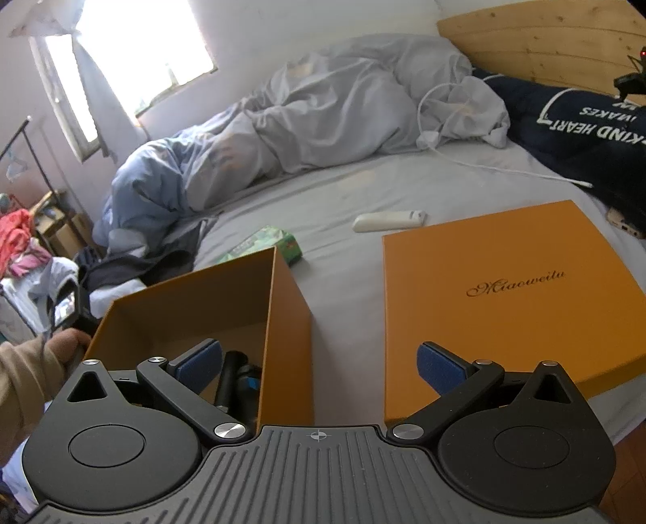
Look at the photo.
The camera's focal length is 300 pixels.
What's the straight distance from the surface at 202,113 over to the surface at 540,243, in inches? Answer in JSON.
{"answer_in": 52.6}

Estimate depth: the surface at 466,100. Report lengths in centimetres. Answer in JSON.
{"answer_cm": 66.9}

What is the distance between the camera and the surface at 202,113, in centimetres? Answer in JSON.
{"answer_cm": 114.4}

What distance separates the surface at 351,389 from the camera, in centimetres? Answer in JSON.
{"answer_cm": 28.2}

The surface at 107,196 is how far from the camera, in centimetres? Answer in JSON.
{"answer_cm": 119.4}

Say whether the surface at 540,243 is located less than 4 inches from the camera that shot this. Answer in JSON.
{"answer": false}

